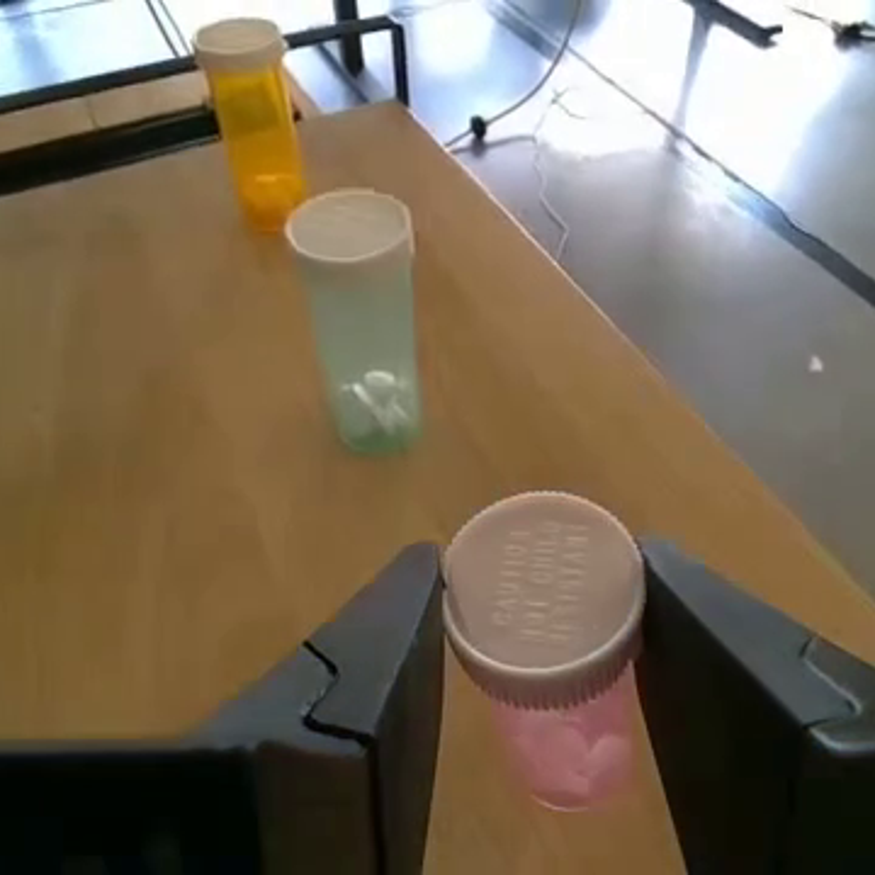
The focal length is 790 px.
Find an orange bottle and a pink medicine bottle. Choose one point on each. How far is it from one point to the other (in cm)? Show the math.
Orange bottle: pixel (253, 110), depth: about 23.9 cm
Pink medicine bottle: pixel (543, 638), depth: about 9.1 cm
Gap in the image plane: about 14.3 cm
Depth gap = 23.9 - 9.1 = 14.8 cm
Total distance = sqrt(gap in the image plane^2 + depth gap^2) = sqrt(14.3^2 + 14.8^2) = 20.6 cm
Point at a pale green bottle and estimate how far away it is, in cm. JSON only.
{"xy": [356, 322], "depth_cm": 17.0}
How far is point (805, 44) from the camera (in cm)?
255.7
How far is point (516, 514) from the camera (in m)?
0.101
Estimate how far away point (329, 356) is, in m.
0.183
